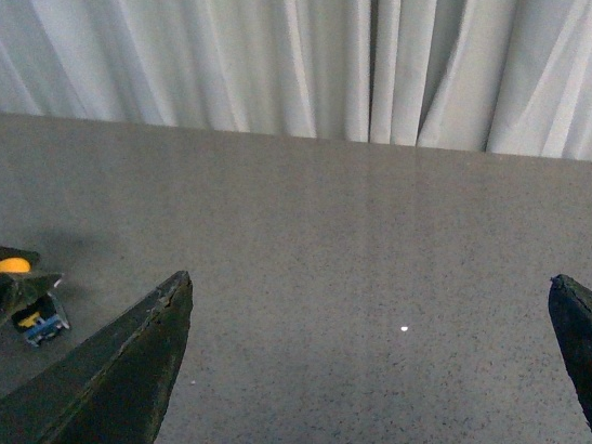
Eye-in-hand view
the yellow button at [12, 264] along-axis offset from the jaw tips: 8 in
the yellow button at [12, 264] horizontal side vs hand: left
